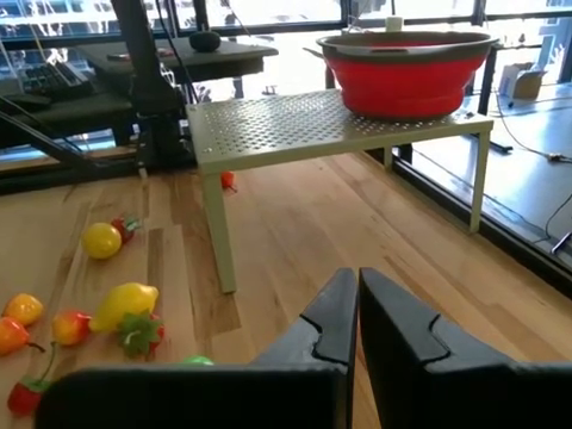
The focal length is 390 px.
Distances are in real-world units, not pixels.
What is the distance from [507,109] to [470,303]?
13.753 feet

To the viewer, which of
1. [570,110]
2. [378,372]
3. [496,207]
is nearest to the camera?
[378,372]

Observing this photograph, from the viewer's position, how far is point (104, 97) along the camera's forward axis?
3.346 ft

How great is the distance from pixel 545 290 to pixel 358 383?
0.234m

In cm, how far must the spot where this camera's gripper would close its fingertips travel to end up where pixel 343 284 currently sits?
1.8

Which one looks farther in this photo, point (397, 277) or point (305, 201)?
point (305, 201)

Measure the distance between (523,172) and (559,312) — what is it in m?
2.586

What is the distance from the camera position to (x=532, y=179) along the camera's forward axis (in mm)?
2409

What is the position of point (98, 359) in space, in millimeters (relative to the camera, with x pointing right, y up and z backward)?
(-166, -129, -359)

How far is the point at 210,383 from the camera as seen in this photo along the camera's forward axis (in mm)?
35

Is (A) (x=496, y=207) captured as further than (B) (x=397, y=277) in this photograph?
Yes

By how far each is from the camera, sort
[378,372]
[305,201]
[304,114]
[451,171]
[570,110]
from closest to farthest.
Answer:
1. [378,372]
2. [304,114]
3. [305,201]
4. [451,171]
5. [570,110]

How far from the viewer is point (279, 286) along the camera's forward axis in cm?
42.5

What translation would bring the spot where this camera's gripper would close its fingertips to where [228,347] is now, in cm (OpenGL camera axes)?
(-7.3, -10.2, -24.9)

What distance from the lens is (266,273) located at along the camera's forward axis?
44.9 centimetres

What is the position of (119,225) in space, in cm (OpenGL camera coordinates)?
(-21.2, -1.5, -51.9)

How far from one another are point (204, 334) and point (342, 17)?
3703 mm

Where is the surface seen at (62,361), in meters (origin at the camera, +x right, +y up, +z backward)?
(-0.197, -0.130, -0.360)

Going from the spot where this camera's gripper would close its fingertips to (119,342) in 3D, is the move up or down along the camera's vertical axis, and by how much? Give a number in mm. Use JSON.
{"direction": "down", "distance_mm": 100}

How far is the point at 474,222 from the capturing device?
1.549 feet

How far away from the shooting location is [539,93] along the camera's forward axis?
4089mm

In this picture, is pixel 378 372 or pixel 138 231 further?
pixel 138 231

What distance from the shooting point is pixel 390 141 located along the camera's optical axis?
1.263 feet

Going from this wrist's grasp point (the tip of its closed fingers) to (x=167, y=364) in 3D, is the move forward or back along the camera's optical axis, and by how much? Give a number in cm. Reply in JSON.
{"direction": "forward", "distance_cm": 24.0}

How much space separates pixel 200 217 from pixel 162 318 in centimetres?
20.3

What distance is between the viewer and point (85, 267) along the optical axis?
487mm

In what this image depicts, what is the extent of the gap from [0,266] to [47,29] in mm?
3466
